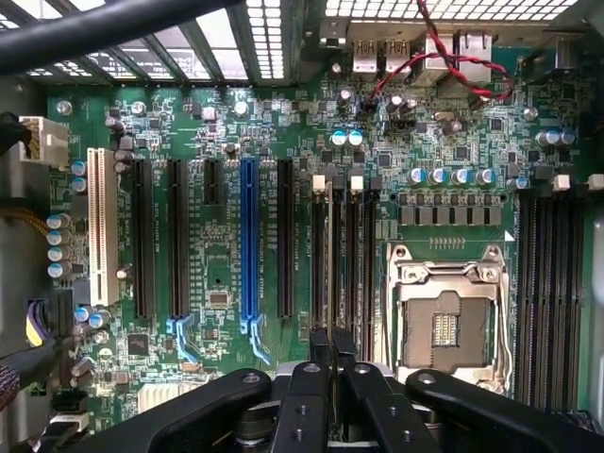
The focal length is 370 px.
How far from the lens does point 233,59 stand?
181 mm

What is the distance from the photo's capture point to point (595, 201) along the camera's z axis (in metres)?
0.219

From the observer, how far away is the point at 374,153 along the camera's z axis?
21.7cm

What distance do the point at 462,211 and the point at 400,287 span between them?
0.057 m

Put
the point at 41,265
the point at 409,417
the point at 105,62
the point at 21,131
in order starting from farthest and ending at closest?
1. the point at 41,265
2. the point at 105,62
3. the point at 21,131
4. the point at 409,417

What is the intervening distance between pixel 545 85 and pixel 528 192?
0.220 ft

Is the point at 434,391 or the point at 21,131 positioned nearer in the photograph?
the point at 434,391

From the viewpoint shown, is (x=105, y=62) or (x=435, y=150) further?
(x=435, y=150)

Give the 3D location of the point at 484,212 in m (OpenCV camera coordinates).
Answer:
(0.107, -0.011, 0.216)

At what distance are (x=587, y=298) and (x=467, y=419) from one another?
0.617 ft

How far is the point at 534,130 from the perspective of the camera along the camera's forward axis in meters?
0.220

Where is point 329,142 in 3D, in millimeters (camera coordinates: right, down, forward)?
(16, -51, 214)

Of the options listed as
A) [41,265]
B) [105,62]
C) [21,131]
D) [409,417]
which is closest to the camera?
[409,417]

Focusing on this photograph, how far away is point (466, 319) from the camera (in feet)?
0.725

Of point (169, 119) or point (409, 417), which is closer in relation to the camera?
point (409, 417)

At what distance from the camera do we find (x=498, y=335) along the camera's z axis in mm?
224

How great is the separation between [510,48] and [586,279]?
0.145m

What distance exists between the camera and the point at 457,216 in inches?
8.44

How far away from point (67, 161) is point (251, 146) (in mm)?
105

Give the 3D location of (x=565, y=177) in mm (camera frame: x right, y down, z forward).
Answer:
(146, -29, 203)

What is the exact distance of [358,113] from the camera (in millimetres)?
211

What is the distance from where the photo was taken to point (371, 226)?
0.215 metres

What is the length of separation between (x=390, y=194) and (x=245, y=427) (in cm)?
15.7
